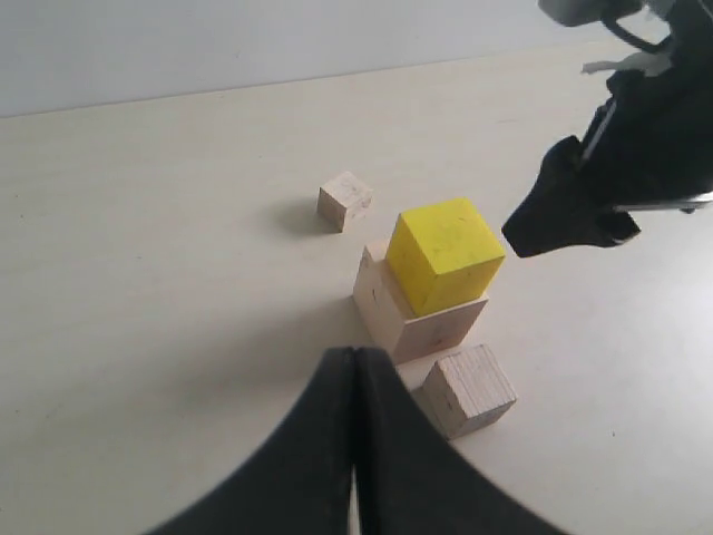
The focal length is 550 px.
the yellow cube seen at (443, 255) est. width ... 8 cm
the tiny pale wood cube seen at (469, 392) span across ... 7 cm
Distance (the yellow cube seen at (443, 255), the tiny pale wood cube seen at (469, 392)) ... 11 cm
